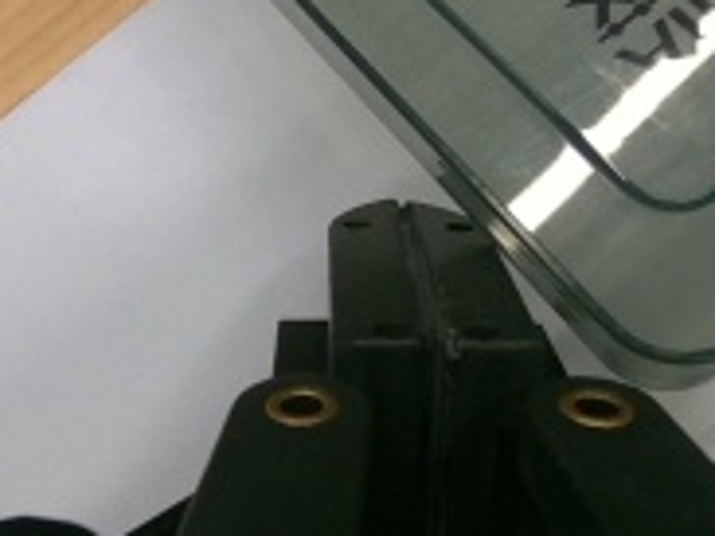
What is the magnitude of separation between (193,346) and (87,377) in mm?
16

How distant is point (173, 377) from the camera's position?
11.3cm

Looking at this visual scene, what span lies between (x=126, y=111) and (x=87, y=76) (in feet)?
0.033

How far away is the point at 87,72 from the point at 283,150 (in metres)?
0.037

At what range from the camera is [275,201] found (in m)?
0.120

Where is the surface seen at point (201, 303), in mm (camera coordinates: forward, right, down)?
(117, -22, 5)

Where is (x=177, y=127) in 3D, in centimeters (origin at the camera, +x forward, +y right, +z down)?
(12.8, -2.7, -2.1)

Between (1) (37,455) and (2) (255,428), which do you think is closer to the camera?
(2) (255,428)

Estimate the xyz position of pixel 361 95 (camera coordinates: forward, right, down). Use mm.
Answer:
(123, 0, -25)

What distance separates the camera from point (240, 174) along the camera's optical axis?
12.3 cm

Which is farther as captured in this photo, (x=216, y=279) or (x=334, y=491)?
(x=216, y=279)

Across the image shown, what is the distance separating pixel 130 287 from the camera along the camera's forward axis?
0.119m

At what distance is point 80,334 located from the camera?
4.65 inches

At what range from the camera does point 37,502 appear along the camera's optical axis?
0.362ft

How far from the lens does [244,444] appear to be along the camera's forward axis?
72 millimetres

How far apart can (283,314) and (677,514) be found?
0.062m

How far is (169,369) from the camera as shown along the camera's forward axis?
11.4cm

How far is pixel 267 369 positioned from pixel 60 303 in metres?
0.034

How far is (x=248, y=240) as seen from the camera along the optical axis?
0.390ft

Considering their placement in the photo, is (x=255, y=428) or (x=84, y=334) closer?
(x=255, y=428)

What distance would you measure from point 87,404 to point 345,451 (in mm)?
57
